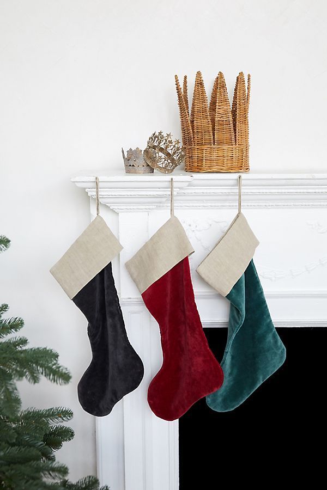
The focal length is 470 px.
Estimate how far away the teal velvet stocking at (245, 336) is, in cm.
122.0
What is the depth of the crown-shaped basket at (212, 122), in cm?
115.3
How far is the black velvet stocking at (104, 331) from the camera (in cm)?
117.8
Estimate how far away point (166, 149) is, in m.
1.136
